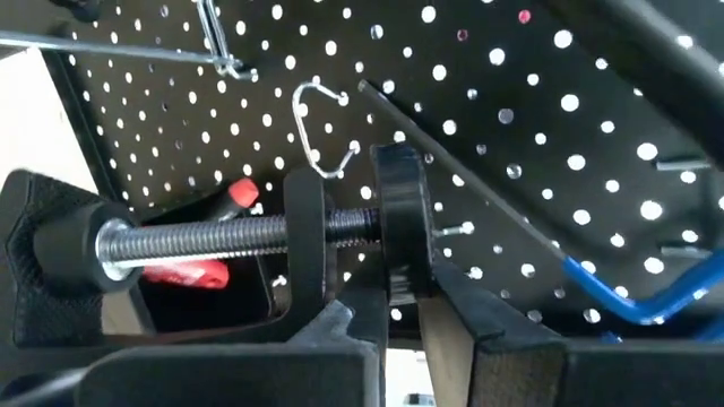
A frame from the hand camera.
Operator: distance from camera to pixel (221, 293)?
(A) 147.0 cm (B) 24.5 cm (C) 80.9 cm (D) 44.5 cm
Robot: (B) 24.5 cm
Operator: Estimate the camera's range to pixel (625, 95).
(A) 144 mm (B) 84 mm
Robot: (A) 144 mm
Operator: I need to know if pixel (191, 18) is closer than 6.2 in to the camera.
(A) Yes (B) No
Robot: (B) No
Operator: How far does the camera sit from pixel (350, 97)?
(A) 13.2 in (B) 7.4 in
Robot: (B) 7.4 in
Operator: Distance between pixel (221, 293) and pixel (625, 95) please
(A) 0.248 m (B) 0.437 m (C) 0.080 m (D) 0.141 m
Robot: (A) 0.248 m
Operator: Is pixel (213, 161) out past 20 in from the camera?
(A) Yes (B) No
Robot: (B) No
